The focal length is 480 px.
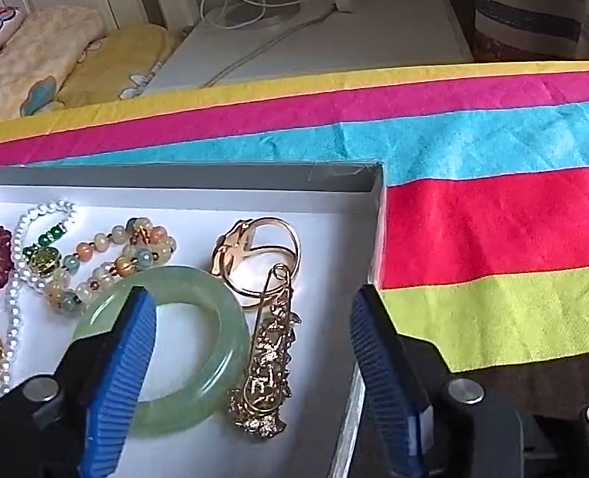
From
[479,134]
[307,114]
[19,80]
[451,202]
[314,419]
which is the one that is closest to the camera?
[314,419]

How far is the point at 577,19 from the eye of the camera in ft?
1.722

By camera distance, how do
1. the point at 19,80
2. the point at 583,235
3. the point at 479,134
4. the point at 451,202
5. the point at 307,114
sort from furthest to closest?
the point at 19,80 → the point at 307,114 → the point at 479,134 → the point at 451,202 → the point at 583,235

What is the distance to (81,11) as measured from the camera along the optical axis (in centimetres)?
92.4

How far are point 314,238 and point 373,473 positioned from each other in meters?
0.114

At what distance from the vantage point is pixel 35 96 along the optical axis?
0.781 metres

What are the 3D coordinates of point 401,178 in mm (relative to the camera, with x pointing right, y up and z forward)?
(58, 32, 251)

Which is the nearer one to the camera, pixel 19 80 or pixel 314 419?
pixel 314 419

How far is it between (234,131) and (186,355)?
169 millimetres

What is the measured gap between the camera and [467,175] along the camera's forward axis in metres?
0.243

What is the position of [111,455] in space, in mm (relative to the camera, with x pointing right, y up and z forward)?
(-32, -41, 76)

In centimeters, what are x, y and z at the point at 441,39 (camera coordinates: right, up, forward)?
(23.0, 29.6, 65.7)

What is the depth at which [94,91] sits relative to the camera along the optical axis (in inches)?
31.09

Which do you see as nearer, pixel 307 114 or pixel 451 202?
pixel 451 202

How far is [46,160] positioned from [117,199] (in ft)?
0.398

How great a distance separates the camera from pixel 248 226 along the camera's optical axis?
0.689ft

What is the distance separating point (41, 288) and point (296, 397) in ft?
0.491

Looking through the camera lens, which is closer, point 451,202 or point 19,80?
point 451,202

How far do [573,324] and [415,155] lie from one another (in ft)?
0.431

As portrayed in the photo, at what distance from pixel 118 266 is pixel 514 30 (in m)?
0.623

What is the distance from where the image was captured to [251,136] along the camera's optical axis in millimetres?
305

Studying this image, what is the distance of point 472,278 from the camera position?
7.82 inches

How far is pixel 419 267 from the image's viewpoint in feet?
0.686
